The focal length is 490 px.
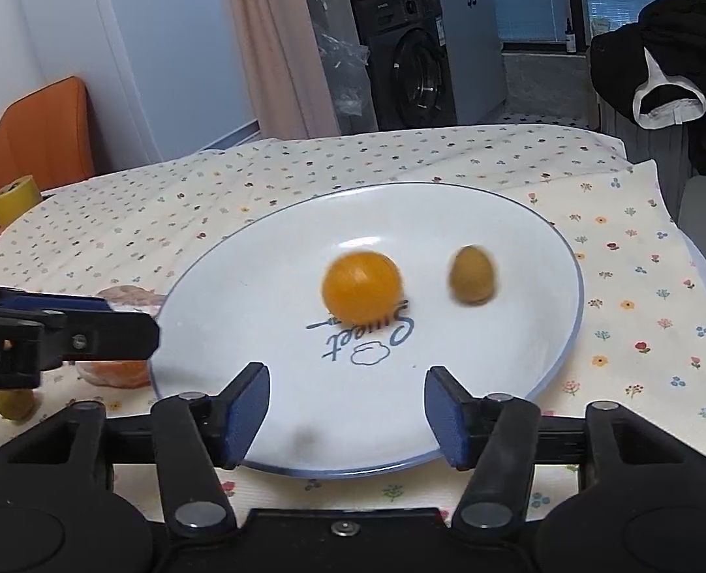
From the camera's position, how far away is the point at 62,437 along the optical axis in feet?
0.253

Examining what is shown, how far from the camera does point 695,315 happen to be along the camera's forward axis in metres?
0.204

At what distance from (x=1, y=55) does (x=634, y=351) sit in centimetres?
161.7

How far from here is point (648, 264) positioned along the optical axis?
0.802 feet

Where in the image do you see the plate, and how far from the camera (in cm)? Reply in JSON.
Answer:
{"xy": [214, 324], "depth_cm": 25.5}

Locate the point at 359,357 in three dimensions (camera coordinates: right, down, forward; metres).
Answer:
(0.003, 0.034, 0.234)

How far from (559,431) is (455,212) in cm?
20.2

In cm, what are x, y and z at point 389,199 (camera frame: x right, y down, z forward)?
(2.3, -5.4, 29.8)

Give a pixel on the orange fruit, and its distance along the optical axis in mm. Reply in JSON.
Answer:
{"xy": [362, 287], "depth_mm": 233}

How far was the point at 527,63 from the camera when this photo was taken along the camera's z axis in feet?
7.771

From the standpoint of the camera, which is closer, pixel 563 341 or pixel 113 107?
pixel 563 341

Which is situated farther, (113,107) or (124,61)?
(113,107)

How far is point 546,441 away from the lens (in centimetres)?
8.9

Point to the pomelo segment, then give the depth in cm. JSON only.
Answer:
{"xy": [122, 298], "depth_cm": 29.8}

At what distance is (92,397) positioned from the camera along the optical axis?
25.1 centimetres

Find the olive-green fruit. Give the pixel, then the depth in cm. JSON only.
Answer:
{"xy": [473, 275], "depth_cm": 23.5}

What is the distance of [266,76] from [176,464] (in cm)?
130.4

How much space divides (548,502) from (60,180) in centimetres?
128.0

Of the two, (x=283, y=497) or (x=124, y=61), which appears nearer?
(x=283, y=497)

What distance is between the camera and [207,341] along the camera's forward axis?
0.244 m

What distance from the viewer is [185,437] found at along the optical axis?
8.0 cm
